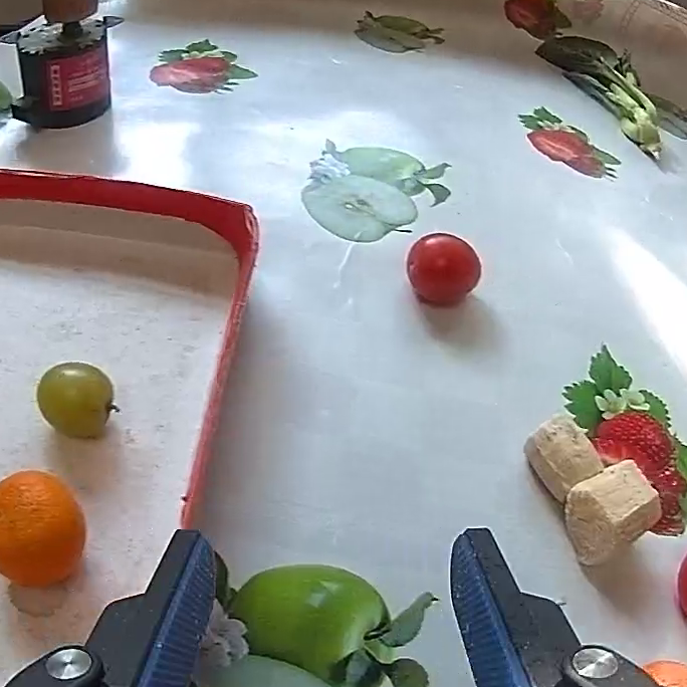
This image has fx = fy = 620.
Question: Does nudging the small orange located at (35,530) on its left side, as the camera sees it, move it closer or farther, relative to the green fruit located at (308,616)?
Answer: closer

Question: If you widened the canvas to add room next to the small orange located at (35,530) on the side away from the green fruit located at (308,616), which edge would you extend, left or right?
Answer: left

